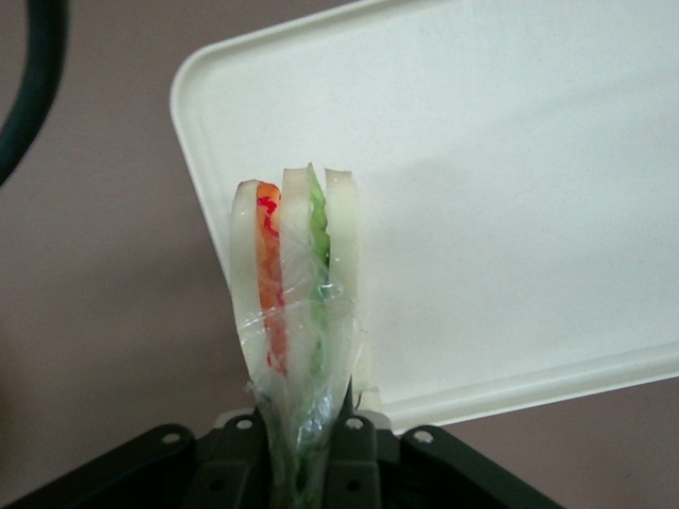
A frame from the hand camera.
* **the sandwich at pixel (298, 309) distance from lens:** 4.8in
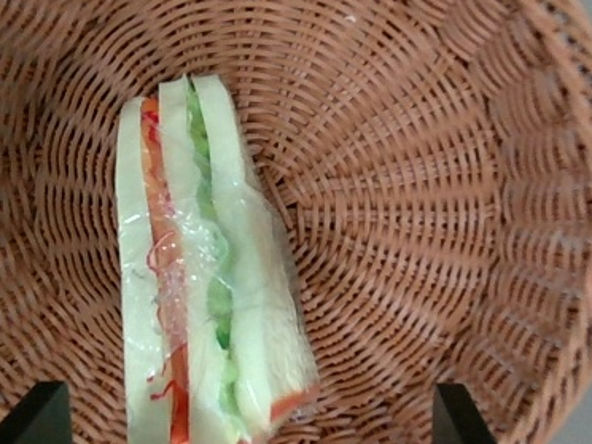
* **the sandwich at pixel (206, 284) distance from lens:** 7.9in
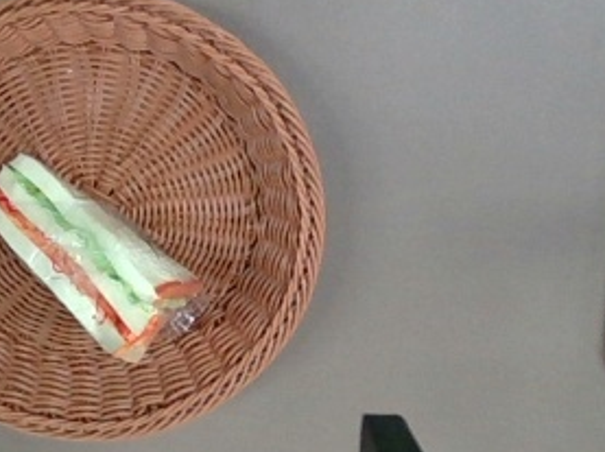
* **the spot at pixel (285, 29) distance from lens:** 21.5in
